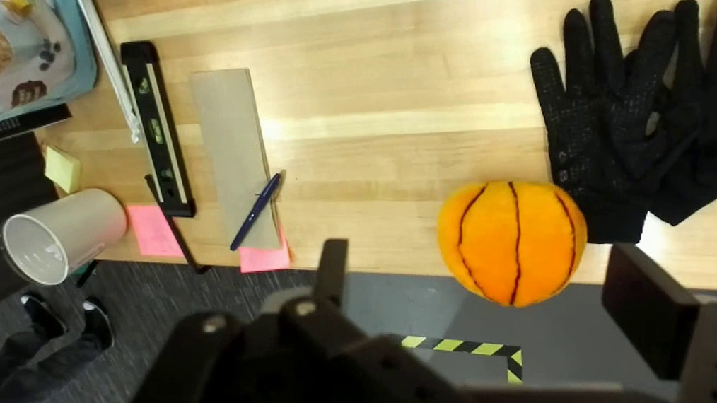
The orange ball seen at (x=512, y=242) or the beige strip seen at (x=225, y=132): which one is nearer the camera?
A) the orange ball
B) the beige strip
A) the orange ball
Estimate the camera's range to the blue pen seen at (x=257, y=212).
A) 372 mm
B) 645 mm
B) 645 mm
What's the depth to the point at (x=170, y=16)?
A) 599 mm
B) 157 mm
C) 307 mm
A) 599 mm
